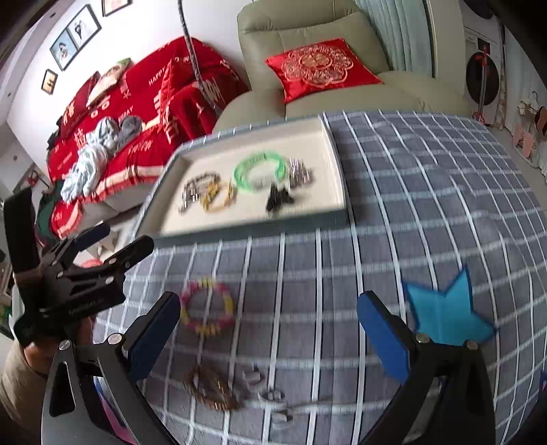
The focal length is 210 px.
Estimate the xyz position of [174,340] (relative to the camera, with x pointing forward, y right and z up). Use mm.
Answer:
(200, -106, -121)

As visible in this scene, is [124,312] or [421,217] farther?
[124,312]

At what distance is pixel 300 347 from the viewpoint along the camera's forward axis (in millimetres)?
165

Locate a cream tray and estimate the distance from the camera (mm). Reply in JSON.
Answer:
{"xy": [328, 144], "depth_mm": 273}

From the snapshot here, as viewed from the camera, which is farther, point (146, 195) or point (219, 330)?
point (146, 195)

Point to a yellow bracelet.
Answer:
(218, 196)

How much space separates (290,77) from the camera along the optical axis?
2.268ft

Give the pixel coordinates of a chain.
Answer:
(273, 397)

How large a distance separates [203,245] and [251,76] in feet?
3.553

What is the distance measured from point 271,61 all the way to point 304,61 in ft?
0.675

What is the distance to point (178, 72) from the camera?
2.468 ft

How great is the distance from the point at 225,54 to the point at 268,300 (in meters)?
1.643

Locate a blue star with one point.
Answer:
(444, 312)

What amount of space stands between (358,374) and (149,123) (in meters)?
1.690

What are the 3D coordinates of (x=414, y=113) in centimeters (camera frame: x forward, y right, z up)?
(30.0, 30.1, 24.7)

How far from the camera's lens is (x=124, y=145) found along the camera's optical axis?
108.9 centimetres

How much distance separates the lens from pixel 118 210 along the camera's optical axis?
1.244 meters

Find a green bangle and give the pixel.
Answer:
(259, 170)

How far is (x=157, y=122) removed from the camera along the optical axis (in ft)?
3.667

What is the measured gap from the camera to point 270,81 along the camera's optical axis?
34.01 inches

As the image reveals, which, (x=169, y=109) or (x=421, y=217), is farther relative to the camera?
(x=169, y=109)

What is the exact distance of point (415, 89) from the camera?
496 mm

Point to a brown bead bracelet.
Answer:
[212,389]
